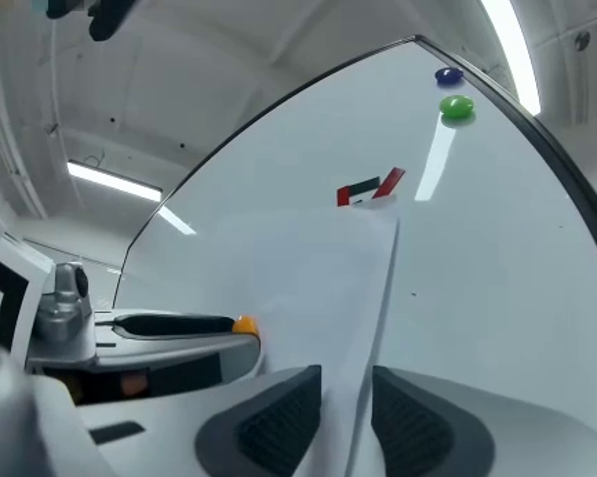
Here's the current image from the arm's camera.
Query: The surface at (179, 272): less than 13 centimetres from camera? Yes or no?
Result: No.
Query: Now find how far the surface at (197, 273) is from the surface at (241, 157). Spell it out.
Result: Twenty-one centimetres.
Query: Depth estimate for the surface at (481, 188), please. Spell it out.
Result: Ten centimetres.
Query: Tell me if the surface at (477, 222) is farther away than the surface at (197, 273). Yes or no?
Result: No.
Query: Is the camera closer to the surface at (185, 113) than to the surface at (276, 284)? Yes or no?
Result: No.
